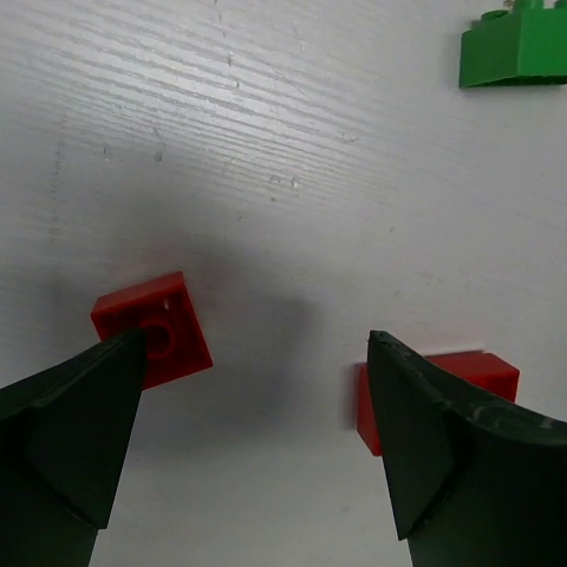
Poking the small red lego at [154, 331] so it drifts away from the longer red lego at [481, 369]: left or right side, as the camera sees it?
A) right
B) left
A
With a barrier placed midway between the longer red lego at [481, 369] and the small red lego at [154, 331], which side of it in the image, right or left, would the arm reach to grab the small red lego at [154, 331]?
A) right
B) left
B
